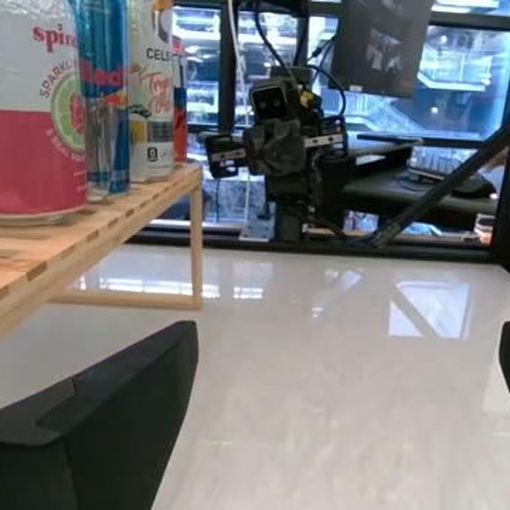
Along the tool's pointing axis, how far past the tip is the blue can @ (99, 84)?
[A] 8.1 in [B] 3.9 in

A

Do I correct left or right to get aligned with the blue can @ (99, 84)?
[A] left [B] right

A

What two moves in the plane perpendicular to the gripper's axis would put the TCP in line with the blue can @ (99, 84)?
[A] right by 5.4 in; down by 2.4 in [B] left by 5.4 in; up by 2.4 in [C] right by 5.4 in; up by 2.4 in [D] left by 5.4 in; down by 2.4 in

B

